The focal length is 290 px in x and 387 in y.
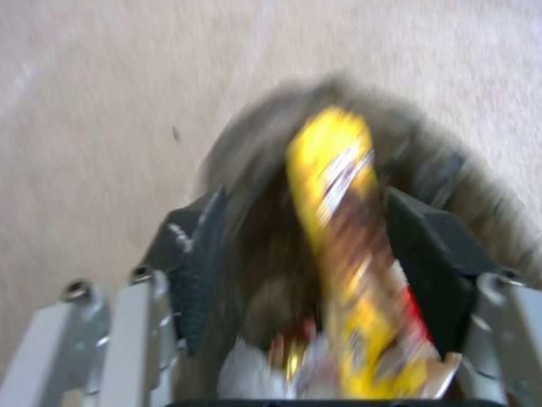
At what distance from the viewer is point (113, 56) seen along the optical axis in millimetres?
637

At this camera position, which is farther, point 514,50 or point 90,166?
point 514,50

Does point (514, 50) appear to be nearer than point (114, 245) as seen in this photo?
No

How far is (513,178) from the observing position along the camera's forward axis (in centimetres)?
51.9

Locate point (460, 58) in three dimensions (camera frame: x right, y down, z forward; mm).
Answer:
(436, -250, 658)

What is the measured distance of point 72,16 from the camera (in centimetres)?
69.4

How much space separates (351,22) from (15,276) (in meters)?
0.76

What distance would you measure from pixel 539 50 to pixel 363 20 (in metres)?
0.41

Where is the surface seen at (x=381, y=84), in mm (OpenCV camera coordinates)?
(236, -189, 617)

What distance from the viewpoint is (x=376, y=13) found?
0.73 m

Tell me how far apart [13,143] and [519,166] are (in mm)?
933

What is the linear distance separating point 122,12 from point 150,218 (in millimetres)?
458

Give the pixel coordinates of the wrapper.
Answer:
(345, 230)

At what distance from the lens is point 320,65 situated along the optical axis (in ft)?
2.10

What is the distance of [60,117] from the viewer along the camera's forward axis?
1.841ft

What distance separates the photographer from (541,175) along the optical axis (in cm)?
52.3

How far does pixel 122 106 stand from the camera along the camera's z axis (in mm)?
576

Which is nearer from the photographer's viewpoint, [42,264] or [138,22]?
[42,264]
